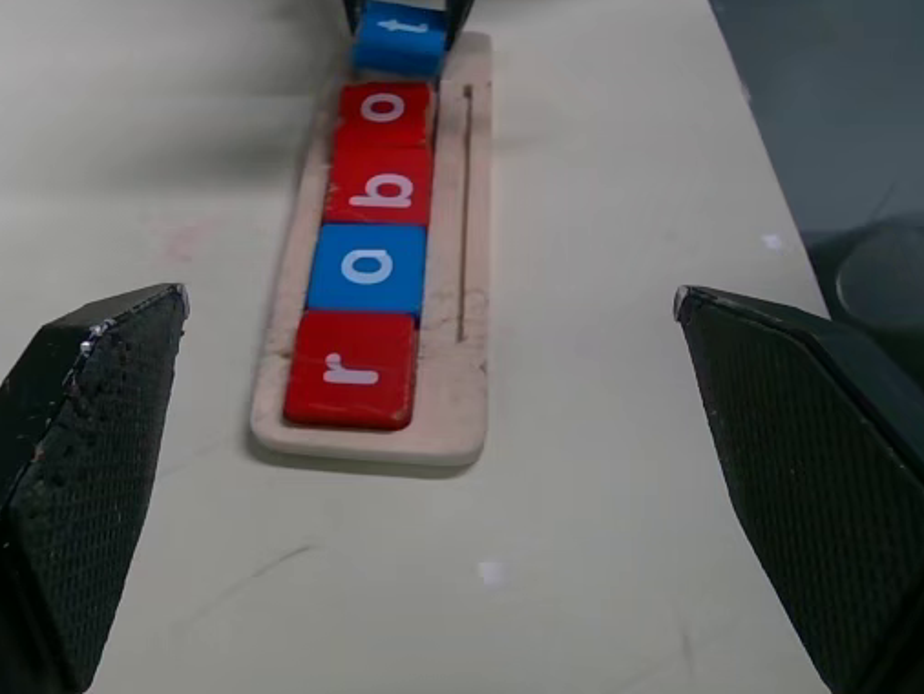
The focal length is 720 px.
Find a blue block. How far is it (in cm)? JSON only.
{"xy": [369, 265], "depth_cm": 20.3}
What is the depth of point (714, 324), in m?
0.092
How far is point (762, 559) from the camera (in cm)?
8.2
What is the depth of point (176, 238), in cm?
22.5
